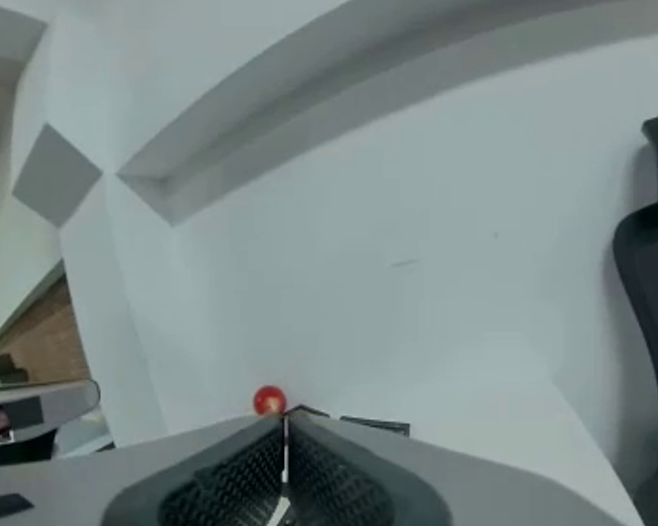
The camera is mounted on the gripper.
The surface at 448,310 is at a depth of 0.552 metres.
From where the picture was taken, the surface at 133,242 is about 0.673 metres away.
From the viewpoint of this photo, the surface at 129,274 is 0.642 metres away.
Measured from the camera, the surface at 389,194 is 0.581 metres away.
